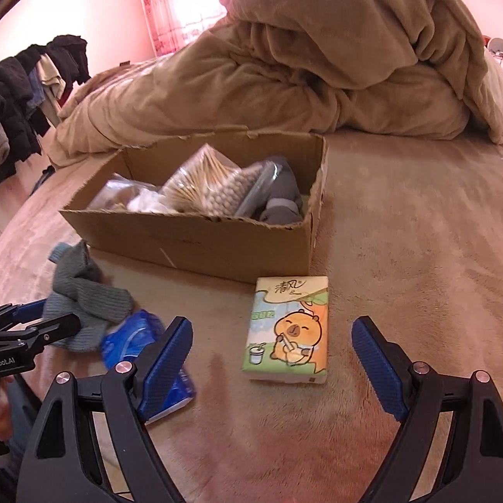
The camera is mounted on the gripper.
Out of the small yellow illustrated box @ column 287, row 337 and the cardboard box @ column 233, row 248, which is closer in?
The small yellow illustrated box, I think.
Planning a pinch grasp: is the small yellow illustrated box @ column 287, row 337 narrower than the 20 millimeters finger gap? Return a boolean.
False
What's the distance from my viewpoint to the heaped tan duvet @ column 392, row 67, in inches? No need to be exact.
The depth is 9 inches.
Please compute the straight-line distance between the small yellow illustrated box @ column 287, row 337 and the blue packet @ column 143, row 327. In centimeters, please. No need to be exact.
About 10 centimeters.
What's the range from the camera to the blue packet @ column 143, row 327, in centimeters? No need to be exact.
Roughly 14 centimeters.
